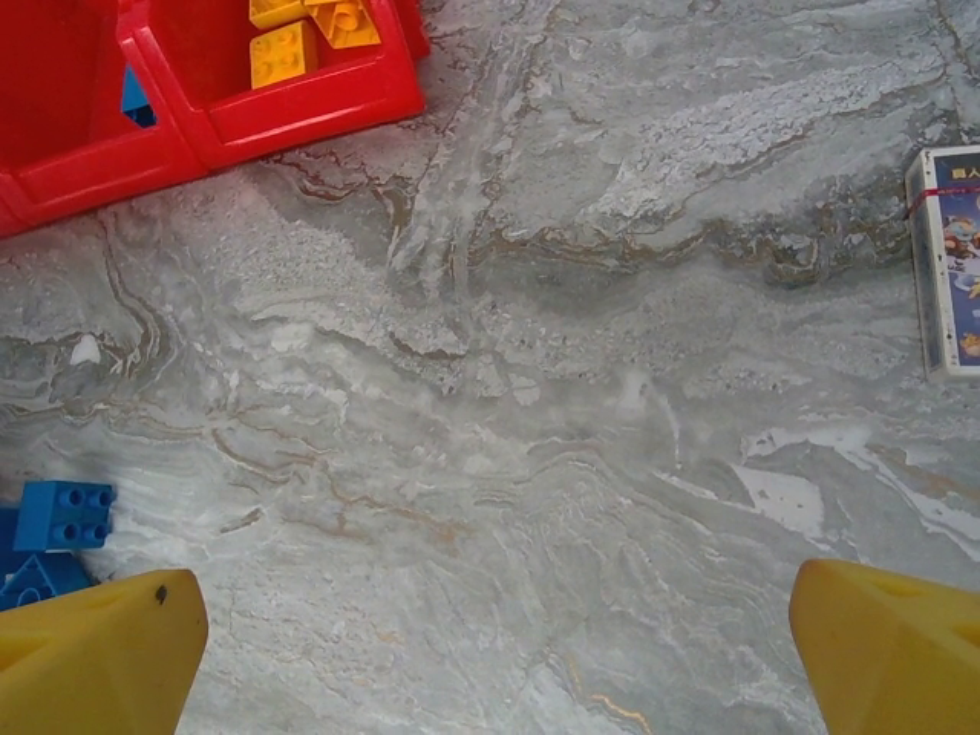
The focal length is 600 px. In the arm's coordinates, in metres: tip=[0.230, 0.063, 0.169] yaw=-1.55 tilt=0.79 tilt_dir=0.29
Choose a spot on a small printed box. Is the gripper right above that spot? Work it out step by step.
Small printed box: pixel (950, 259)
Where the gripper would land: (603, 572)
Error right in the picture ≈ 0.134 m
Error up in the picture ≈ 0.105 m
Picture right, in the arm's axes = (cos(yaw), sin(yaw)) = (cos(-1.55), sin(-1.55)) = (0.021, -1.000)
Picture up, in the arm's axes = (-sin(yaw), cos(yaw)) = (1.000, 0.021)
Move = error right × picture right + error up × picture up = 0.134 × (0.021, -1.000) + 0.105 × (1.000, 0.021) = (0.108, -0.132) m
Goal = tip + move = (0.230, 0.063) + (0.108, -0.132) = (0.338, -0.069) m
Distance to move = √(0.108² + (-0.132)²) = 0.171 m
Lined up (within 0.02 m)? 0.171 ≥ 0.02, so no
